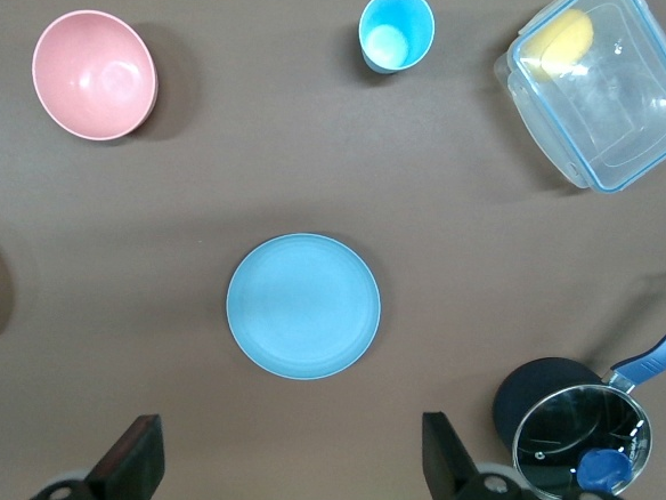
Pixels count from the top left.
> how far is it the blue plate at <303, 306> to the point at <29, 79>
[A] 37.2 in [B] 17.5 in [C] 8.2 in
B
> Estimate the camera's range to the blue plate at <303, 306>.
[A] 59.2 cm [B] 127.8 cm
A
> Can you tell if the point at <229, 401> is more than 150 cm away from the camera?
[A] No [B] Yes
A
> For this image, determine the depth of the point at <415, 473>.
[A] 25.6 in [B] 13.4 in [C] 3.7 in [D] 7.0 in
A
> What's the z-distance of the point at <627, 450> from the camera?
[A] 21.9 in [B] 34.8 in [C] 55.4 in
A
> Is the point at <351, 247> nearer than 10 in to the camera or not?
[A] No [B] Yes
A
